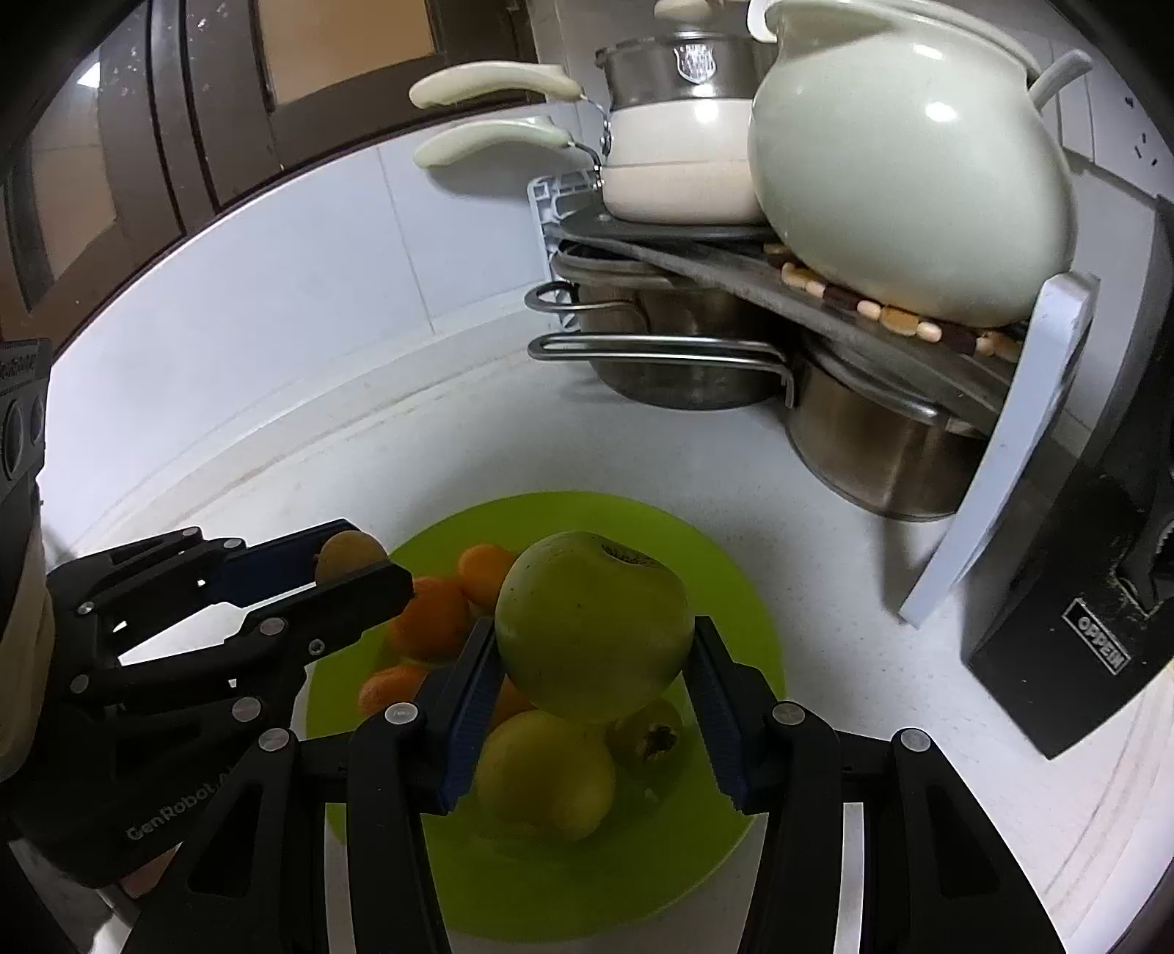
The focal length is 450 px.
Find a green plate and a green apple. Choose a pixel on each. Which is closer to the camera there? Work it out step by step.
Green plate: at (670, 829), depth ≈ 13.1 cm
Green apple: at (593, 621), depth ≈ 9.5 cm
Compare the depths: 9.5 < 13.1
Answer: green apple
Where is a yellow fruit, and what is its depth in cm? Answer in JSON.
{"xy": [348, 551], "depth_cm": 13.2}
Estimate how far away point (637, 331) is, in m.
0.282
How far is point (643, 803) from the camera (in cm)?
14.4
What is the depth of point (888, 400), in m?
0.178
